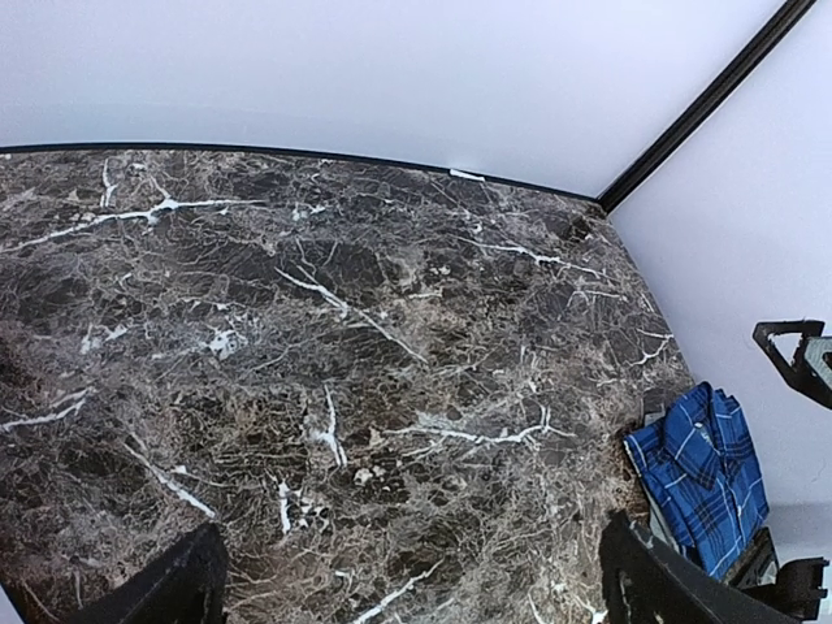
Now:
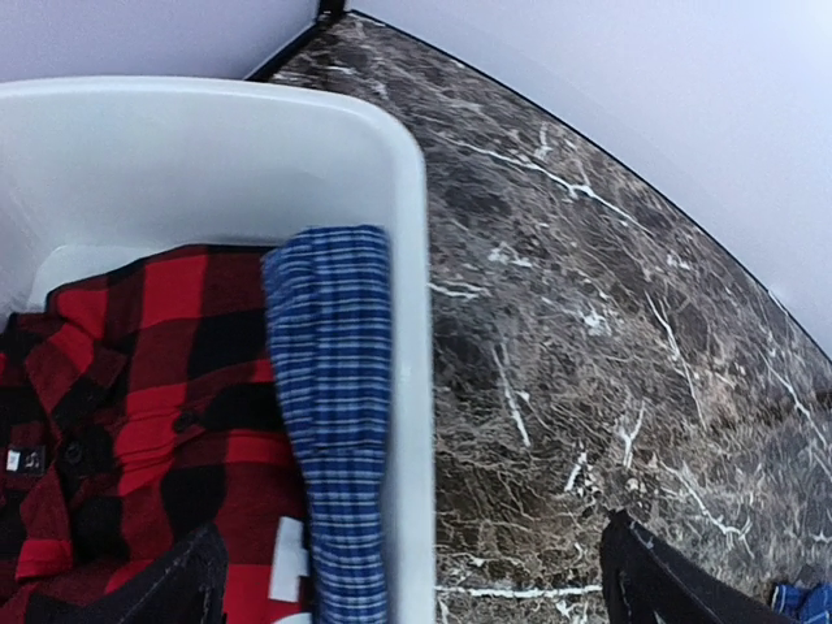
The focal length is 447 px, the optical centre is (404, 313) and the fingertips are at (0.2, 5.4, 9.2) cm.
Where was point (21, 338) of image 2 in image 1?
out of view
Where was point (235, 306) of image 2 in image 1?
out of view
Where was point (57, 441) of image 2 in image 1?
out of view
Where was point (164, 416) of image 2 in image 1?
out of view
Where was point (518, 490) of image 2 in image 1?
[232, 564]
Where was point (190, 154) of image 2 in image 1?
out of view
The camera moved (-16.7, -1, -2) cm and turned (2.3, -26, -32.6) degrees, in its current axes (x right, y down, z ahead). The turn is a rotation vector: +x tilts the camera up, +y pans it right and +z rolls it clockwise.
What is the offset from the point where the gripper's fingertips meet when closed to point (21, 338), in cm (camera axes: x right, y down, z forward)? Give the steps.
In image 1: out of view, so can't triangulate
Depth by eye ≈ 19.4 cm
Right of the camera ≈ -22.5 cm
Down from the camera ≈ 1.5 cm
Offset = (right, down, depth) - fingertips = (-22.5, 1.5, 19.4) - (0.2, 5.4, 9.2) = (-22.7, -3.9, 10.2) cm
Between the fingers? no
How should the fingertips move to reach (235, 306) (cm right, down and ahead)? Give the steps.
In image 1: out of view, so can't triangulate
Depth by eye ≈ 21.4 cm
Right of the camera ≈ -8.5 cm
Down from the camera ≈ -0.4 cm
Offset = (right, down, depth) - fingertips = (-8.5, -0.4, 21.4) - (0.2, 5.4, 9.2) = (-8.7, -5.8, 12.2) cm
Between the fingers? no
